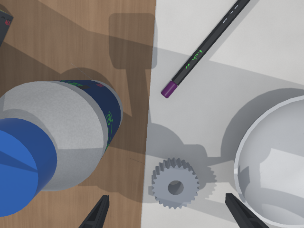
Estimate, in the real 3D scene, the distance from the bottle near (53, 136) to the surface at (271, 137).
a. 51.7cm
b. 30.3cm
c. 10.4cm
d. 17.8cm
d
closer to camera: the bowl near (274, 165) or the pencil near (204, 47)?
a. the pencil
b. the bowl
a
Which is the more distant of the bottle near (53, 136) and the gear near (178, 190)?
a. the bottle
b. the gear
b
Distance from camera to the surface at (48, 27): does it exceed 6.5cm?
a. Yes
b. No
a
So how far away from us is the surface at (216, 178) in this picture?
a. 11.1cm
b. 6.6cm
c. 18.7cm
c
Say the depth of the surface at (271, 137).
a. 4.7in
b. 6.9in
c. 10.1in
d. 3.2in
b
